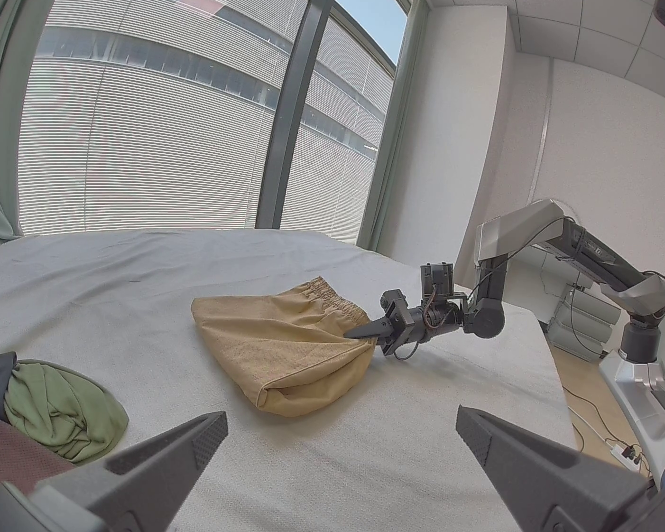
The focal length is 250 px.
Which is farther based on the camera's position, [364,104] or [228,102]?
[364,104]

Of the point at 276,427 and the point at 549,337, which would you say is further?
the point at 549,337

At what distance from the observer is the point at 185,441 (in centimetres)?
6.0

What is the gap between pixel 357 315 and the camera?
0.394 m

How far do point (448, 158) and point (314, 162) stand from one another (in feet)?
3.641

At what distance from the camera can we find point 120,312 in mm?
329

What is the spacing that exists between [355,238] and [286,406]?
2.082 meters

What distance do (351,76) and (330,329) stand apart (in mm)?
2037

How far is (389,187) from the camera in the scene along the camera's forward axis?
211.5 centimetres

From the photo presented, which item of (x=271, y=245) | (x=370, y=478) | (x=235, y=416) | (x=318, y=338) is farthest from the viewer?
(x=271, y=245)

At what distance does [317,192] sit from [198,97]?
983 millimetres

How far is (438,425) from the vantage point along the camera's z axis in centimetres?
26.4

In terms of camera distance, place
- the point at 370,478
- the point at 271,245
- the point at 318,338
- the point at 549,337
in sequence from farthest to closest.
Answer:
1. the point at 549,337
2. the point at 271,245
3. the point at 318,338
4. the point at 370,478

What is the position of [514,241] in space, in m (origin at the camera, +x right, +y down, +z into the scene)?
(0.282, -0.044, 0.330)

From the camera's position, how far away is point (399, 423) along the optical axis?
26.3cm

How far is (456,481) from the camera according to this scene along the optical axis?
7.21 inches

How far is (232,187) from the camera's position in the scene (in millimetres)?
1338

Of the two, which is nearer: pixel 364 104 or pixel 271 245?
pixel 271 245

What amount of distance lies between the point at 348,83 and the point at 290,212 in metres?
1.116

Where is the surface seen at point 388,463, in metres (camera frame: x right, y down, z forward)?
(0.059, 0.204, 0.204)

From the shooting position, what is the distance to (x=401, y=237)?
214.6cm

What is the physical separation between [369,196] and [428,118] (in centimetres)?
87.4

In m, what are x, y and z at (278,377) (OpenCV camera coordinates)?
(-0.057, 0.114, 0.235)
